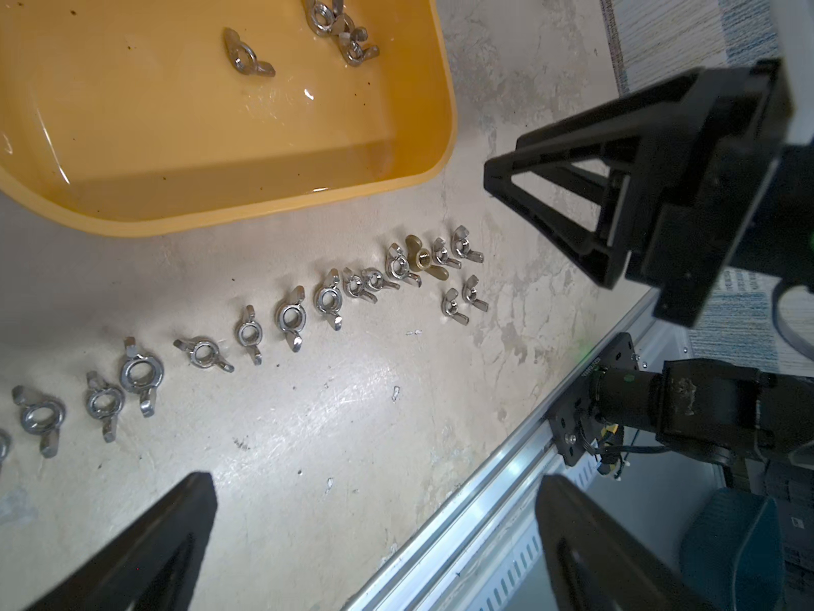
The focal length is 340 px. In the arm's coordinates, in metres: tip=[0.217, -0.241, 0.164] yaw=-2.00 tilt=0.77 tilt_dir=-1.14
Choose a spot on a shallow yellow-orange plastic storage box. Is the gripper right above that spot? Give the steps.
Shallow yellow-orange plastic storage box: at (98, 105)
Spot straight below the gripper: (256, 399)
Gap right in the image ≈ -0.086 m
Gap up in the image ≈ 0.155 m
Image right, in the arm's axes = (cos(yaw), sin(yaw)) = (cos(-2.00), sin(-2.00)) = (-0.416, -0.909)
Image up, in the arm's axes = (-sin(yaw), cos(yaw)) = (0.909, -0.416)
Move = gap right × image right + gap up × image up = -0.086 × (-0.416, -0.909) + 0.155 × (0.909, -0.416) = (0.177, 0.014) m
Goal = tip + move = (0.217, -0.241) + (0.177, 0.014) = (0.394, -0.227) m
Length of the move = √(0.177² + 0.014²) = 0.178 m
Lined up (within 0.02 m)? 0.178 ≥ 0.02, so no
